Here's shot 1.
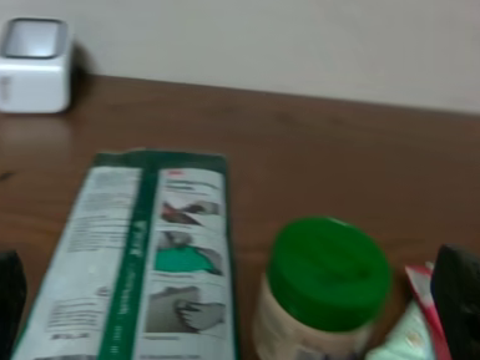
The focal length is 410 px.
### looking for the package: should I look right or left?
Left

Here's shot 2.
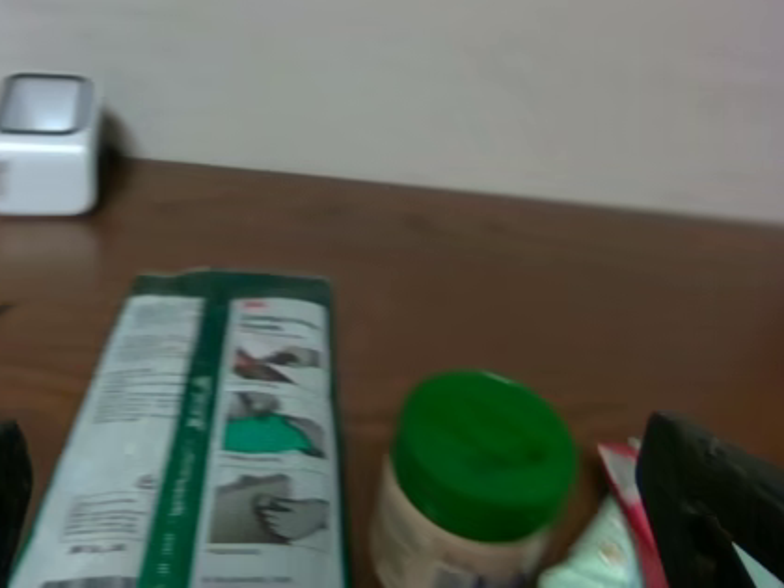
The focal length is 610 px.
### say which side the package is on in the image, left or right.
Left

